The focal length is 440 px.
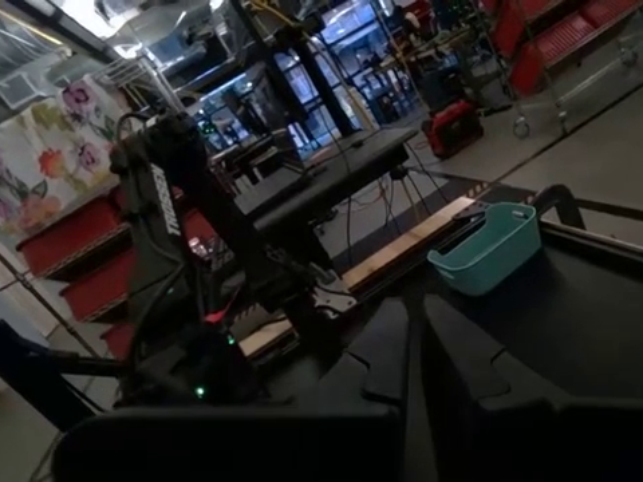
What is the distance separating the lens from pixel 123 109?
7.645ft

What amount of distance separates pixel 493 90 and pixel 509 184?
1.991 metres

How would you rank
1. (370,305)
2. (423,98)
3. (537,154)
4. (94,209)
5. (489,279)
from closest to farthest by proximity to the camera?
(489,279), (370,305), (94,209), (537,154), (423,98)

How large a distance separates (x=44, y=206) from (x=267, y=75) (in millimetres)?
1806

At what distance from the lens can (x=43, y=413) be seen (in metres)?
0.652

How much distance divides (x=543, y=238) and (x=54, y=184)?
2399 millimetres

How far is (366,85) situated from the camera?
466.0 centimetres

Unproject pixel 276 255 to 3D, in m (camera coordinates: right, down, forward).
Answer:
(-0.066, 0.022, 0.675)

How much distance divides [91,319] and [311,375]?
2362 millimetres

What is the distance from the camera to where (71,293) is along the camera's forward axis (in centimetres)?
258.8

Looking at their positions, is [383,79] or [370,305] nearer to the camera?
[370,305]

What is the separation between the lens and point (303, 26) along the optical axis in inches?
47.20

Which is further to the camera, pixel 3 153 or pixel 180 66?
pixel 180 66

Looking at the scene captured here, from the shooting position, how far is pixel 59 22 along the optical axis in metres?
3.053

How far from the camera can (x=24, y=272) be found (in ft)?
8.373

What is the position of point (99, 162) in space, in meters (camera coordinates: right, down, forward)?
(-1.121, -0.399, 2.333)

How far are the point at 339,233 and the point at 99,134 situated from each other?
6.072 ft

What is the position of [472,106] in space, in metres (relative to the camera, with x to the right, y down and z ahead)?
(1.371, -1.221, 3.828)

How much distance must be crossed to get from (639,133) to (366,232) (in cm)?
191.9

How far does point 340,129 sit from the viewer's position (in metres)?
1.440

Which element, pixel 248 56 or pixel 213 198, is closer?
pixel 213 198

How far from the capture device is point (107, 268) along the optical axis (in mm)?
2602

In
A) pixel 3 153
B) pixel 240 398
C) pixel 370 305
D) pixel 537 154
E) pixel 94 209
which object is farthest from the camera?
pixel 537 154
